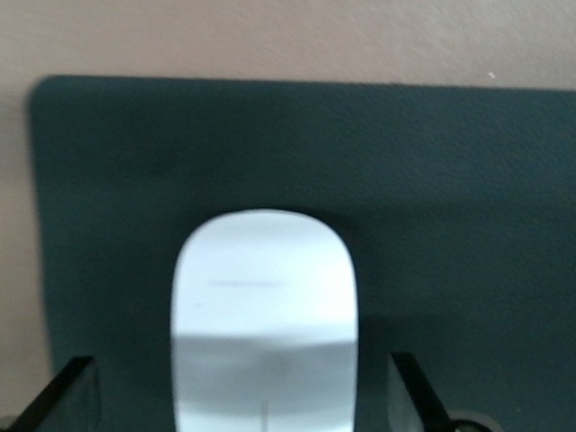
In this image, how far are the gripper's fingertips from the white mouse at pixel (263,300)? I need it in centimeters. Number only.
2.9

